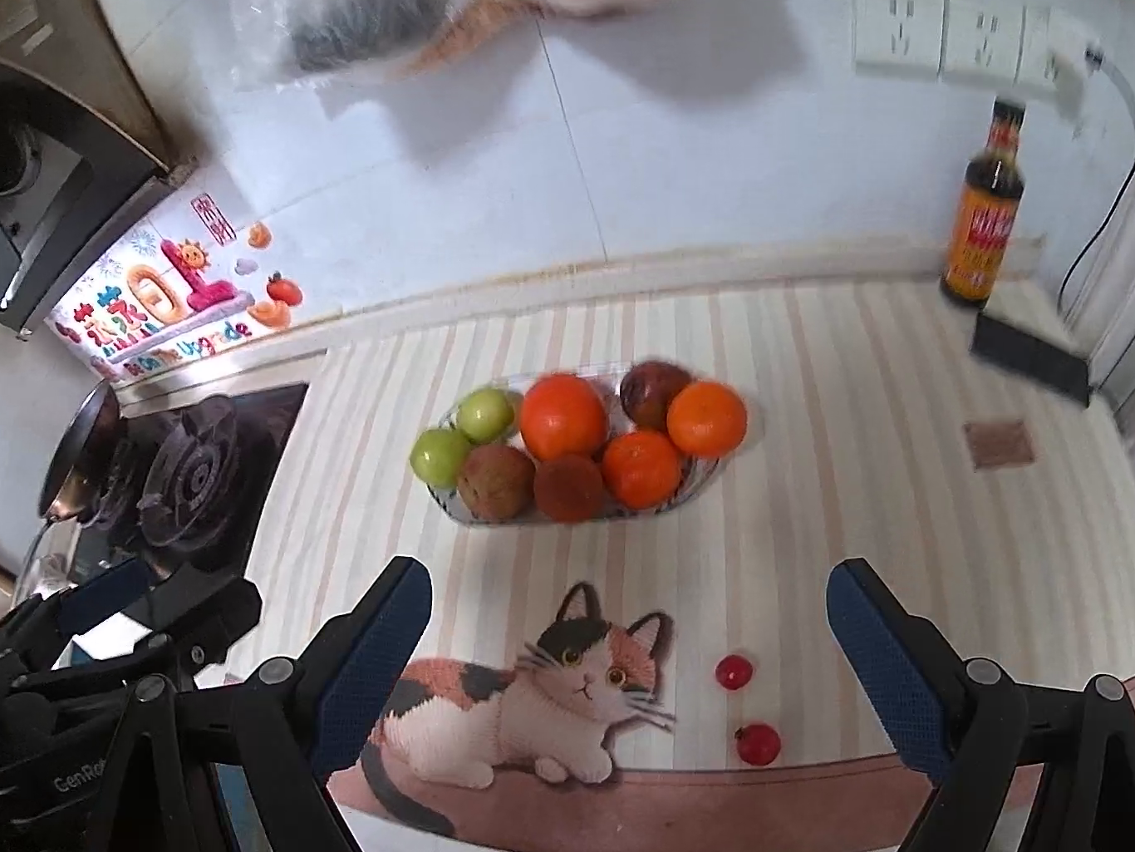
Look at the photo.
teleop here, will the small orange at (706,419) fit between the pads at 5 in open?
yes

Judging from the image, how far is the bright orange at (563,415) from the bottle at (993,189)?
17.8 in

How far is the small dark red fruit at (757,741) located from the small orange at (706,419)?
9.4 in

